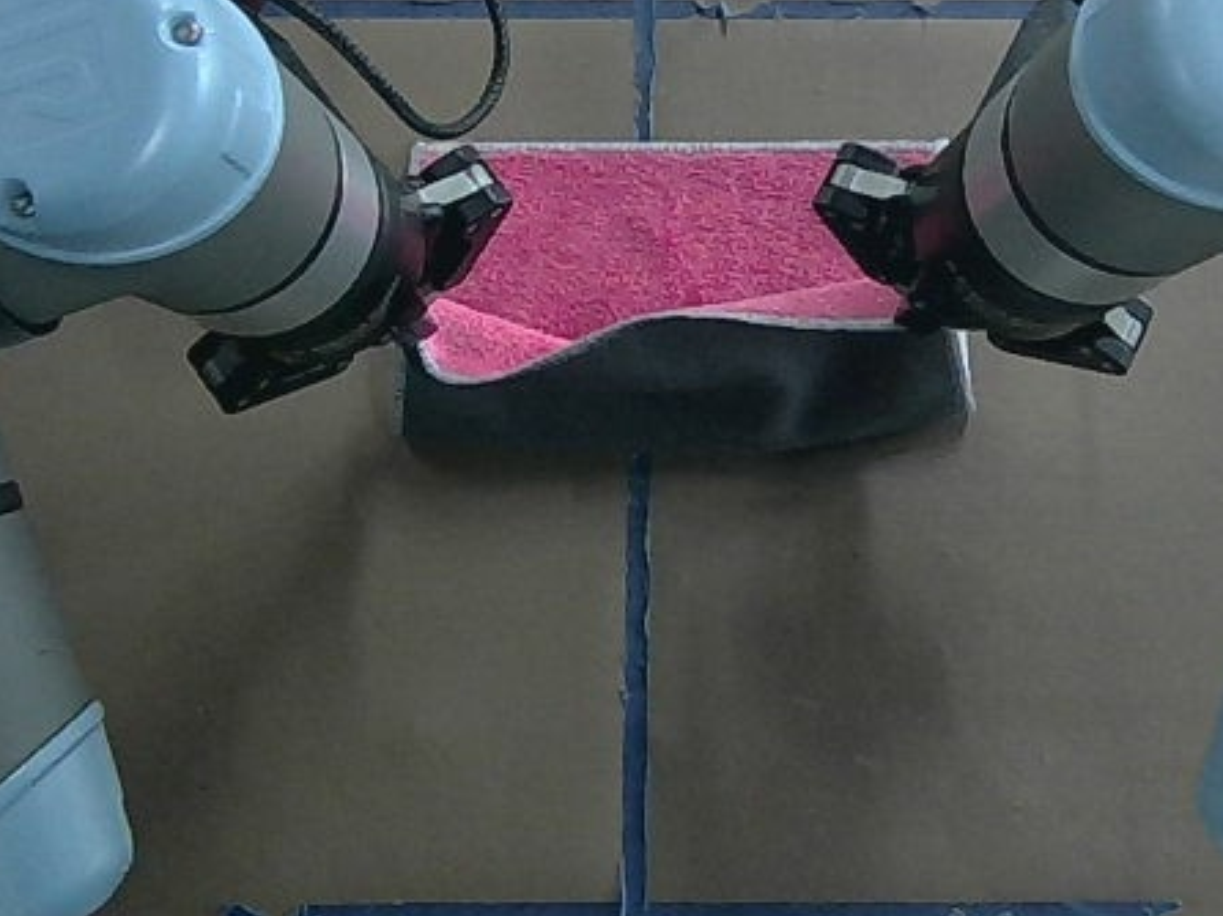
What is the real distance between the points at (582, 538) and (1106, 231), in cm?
36.3
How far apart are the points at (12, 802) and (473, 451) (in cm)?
36.8
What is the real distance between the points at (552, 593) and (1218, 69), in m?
0.450
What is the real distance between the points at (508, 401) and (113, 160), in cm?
38.8
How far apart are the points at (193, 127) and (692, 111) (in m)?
0.460
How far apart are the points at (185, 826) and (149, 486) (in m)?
0.142
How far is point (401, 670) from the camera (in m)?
0.790
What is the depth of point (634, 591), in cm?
80.0
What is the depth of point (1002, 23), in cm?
89.8
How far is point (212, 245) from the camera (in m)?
0.484
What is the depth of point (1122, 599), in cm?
80.3
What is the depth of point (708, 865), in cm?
76.1
